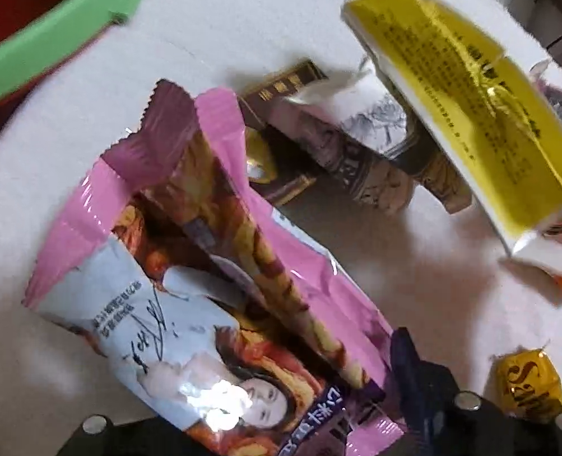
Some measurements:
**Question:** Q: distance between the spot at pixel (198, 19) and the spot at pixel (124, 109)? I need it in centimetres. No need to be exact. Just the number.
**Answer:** 7

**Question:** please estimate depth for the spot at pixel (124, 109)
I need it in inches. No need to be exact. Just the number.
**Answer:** 6

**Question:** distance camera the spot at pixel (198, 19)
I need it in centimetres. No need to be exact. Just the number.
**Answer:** 17

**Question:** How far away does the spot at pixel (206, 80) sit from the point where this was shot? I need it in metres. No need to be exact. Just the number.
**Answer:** 0.16

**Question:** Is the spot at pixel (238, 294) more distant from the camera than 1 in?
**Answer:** yes

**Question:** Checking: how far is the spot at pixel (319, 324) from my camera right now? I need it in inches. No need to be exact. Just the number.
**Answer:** 3

